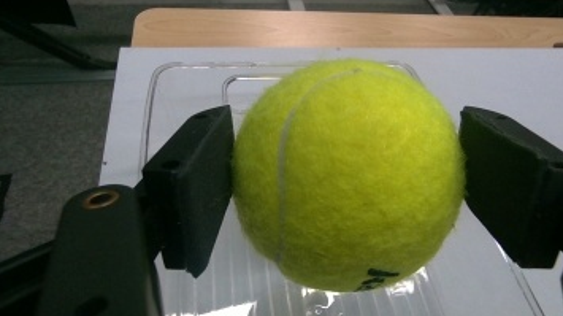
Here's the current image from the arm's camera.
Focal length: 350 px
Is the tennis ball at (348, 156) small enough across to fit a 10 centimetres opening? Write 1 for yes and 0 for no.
1
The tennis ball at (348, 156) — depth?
The tennis ball at (348, 156) sits about 0.081 metres away.
